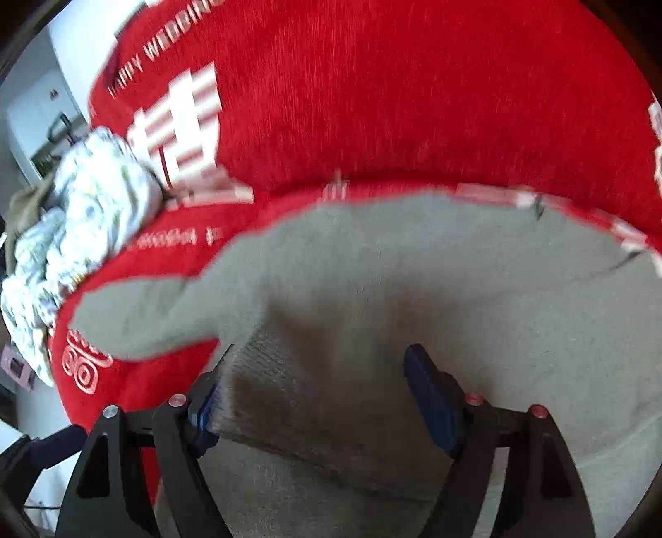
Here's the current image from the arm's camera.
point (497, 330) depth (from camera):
13.0 cm.
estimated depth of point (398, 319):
15.5 cm.
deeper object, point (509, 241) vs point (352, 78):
Point (352, 78).
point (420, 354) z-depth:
10.2 cm.
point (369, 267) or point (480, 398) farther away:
Point (369, 267).
